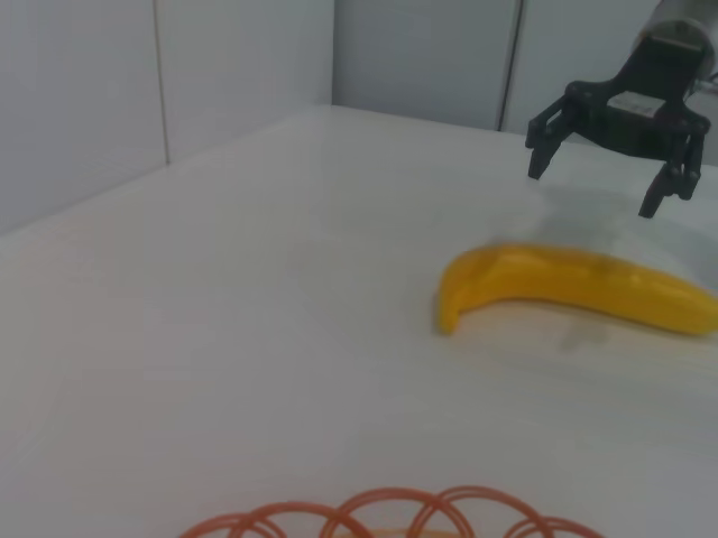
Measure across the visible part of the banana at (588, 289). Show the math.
Physical size ≈ 16.3 cm
Endpoints: (440, 288), (701, 290)
Size in the image = √((701 − 440)² + (290 − 288)²) = 261 px
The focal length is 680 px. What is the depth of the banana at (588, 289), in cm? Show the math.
Distance from the camera = focal length × physical size ÷ size in the image = 680 × 16.3 ÷ 261 = 42.5 cm
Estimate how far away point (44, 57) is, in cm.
50.8
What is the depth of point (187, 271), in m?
0.48
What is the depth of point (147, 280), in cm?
46.8
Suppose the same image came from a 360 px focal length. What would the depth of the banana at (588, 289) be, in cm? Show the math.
Distance from the camera = focal length × physical size ÷ size in the image = 360 × 16.3 ÷ 261 = 22.5 cm
